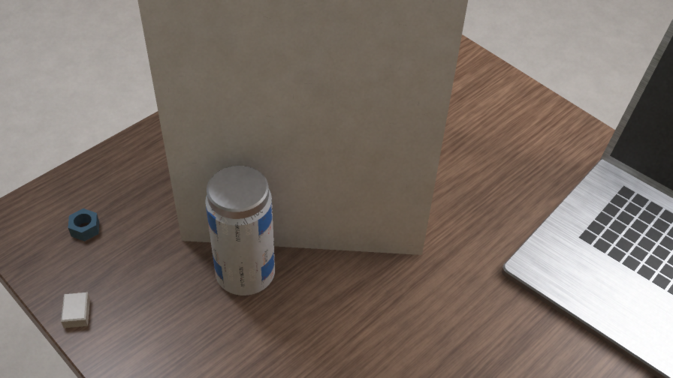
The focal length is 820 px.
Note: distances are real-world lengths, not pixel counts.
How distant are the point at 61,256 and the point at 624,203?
0.678 meters

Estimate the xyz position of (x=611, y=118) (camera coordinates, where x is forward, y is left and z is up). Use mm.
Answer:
(2253, -751, 192)

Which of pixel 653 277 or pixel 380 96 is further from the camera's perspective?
pixel 653 277

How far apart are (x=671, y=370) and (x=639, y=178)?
27.3 cm

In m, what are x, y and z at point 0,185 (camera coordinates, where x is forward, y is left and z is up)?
(2.030, 0.829, 0.008)

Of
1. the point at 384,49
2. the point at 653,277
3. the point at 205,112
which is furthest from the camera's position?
the point at 653,277

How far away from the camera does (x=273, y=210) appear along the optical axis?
0.921 metres

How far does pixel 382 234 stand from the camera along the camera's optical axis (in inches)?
37.14

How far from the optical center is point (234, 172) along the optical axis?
844 mm

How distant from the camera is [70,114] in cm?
220.2

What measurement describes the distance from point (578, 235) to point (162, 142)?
21.19 inches

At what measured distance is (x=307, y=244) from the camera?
3.168 ft

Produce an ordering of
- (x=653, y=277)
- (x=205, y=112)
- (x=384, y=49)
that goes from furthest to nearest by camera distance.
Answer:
1. (x=653, y=277)
2. (x=205, y=112)
3. (x=384, y=49)

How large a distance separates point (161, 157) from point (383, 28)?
0.441 metres

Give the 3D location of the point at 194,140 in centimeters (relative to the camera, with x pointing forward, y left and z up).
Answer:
(84.3, 14.5, 5.0)

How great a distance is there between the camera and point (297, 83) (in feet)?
2.551

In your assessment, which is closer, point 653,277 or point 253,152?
point 253,152

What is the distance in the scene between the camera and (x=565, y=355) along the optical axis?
2.907 ft

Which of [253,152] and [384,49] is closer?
[384,49]

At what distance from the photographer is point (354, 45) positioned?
29.13 inches

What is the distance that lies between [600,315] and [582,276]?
0.174ft

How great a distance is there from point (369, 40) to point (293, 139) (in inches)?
5.87

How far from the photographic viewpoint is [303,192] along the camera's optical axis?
895 millimetres
